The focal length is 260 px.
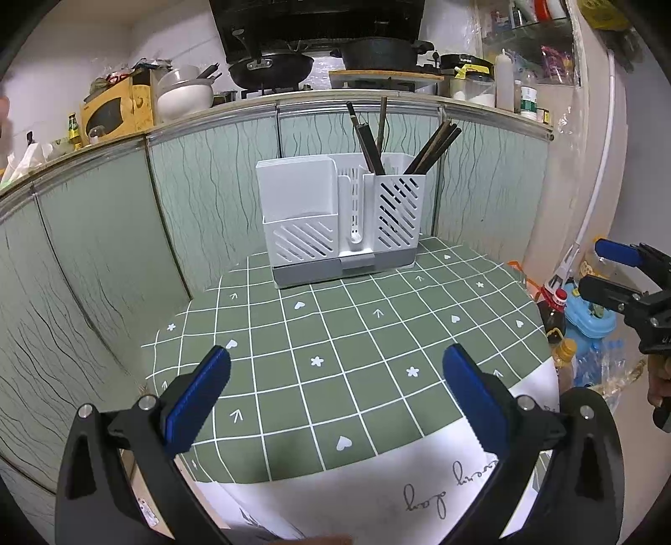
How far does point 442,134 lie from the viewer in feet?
0.942

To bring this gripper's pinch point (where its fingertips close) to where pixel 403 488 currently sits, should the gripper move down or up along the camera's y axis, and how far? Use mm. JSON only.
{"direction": "down", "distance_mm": 144}

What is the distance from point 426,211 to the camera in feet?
2.400

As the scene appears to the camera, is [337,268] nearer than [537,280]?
Yes

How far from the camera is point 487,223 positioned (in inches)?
29.01

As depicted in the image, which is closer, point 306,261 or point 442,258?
point 306,261

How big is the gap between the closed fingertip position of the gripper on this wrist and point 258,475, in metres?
0.160

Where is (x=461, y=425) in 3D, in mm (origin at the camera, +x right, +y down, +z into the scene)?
(125, 146, 204)

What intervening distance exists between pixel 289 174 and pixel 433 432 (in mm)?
348

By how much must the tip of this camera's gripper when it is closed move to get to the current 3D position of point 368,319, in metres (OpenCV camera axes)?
(0.043, 0.019, 0.202)

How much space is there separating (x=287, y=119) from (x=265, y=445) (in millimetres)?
701

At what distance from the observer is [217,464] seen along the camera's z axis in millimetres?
178

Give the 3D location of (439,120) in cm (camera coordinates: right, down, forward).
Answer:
(28.5, -43.3, 57.1)

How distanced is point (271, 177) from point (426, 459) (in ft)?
1.214

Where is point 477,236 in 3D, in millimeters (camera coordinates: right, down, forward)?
(474, -139, 765)

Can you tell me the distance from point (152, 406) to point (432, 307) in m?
0.345

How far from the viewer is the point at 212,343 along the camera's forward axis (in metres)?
0.296

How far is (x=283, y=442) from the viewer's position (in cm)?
20.1

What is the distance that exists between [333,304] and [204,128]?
635mm

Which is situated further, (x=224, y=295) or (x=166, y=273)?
(x=166, y=273)

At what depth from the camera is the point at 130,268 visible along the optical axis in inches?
22.87

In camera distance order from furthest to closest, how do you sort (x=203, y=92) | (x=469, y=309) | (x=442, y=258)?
(x=203, y=92) → (x=442, y=258) → (x=469, y=309)

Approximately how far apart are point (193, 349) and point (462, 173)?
772 mm

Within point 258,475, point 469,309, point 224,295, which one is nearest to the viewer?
point 258,475

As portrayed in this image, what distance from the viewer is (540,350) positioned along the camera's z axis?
0.261 meters

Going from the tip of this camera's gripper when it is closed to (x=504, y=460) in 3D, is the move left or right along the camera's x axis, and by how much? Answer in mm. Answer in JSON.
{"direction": "right", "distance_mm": 47}

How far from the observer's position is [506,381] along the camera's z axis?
237mm
